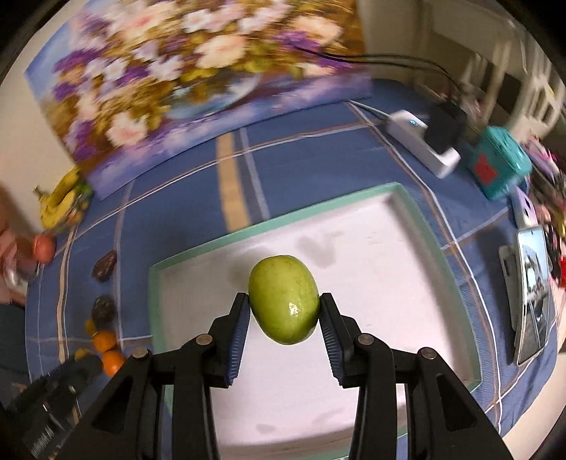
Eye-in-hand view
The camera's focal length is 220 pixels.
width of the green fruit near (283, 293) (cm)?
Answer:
It's about 3.7 cm across.
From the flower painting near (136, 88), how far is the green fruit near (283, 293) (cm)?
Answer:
About 37.5 cm.
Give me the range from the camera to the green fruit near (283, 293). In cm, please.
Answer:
Roughly 10.2 cm from the viewpoint.
